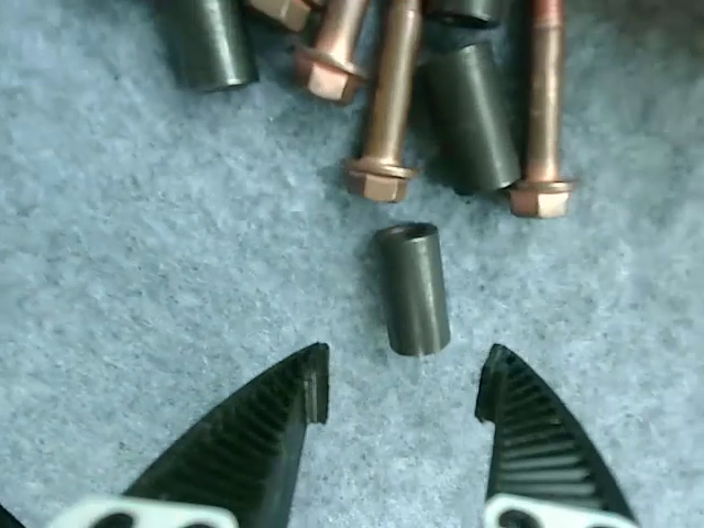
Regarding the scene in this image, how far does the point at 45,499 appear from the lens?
17.2 centimetres

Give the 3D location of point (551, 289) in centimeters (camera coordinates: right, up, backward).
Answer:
(5.6, -0.8, -14.8)

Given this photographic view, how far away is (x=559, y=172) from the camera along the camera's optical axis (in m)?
0.126

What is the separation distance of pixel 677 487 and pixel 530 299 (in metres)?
0.093

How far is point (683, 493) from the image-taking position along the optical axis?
0.568 feet

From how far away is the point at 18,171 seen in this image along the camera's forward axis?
137 millimetres

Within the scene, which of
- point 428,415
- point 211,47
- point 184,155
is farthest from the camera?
point 428,415

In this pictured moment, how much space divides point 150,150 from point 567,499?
0.126 meters

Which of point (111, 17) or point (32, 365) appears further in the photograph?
point (32, 365)

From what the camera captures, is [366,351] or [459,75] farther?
[366,351]

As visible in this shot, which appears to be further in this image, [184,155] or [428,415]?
[428,415]

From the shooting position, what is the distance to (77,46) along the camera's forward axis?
127 mm

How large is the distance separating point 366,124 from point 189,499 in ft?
0.318

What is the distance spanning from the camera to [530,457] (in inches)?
3.49

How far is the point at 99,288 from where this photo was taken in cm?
14.7

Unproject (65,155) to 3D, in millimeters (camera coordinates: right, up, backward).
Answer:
(-81, 30, -135)

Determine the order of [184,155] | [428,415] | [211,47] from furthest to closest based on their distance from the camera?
[428,415] > [184,155] > [211,47]

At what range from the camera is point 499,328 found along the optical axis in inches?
5.98

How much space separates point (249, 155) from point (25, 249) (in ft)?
0.234

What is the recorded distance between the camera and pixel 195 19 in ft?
0.364

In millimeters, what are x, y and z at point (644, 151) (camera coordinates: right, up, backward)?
(76, 31, -136)

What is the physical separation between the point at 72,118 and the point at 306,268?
0.243 ft

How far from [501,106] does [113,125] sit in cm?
10.1
